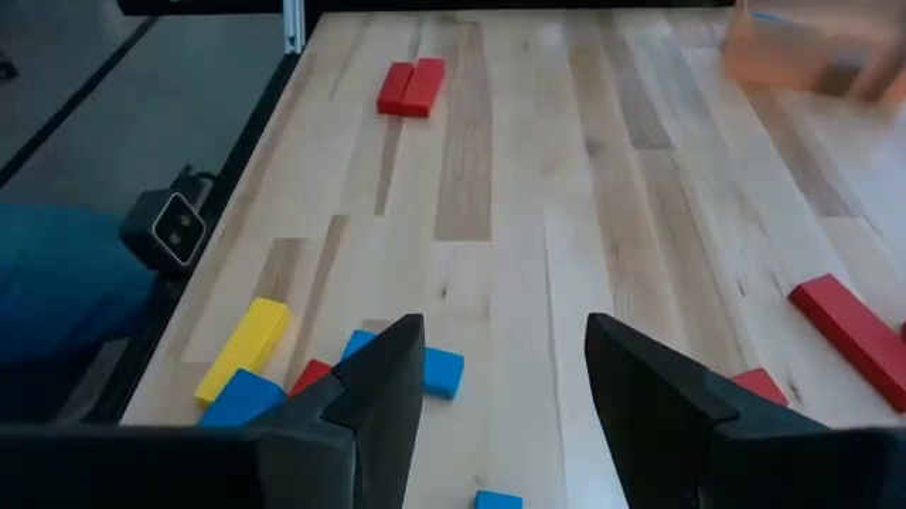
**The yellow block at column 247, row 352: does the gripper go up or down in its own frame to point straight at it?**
down

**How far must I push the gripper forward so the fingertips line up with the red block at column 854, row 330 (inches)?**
6

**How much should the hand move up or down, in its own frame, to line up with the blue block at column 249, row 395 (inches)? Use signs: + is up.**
-4

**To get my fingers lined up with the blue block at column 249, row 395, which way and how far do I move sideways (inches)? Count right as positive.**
-5

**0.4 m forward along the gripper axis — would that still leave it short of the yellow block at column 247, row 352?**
No.

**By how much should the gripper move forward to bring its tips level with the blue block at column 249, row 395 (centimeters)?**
12

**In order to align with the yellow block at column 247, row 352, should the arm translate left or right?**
left

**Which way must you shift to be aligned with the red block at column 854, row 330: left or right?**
right

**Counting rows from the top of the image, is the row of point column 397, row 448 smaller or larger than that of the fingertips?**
Larger.

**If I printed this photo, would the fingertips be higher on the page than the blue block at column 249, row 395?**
Yes.

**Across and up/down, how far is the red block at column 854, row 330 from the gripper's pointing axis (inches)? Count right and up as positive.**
10, -4

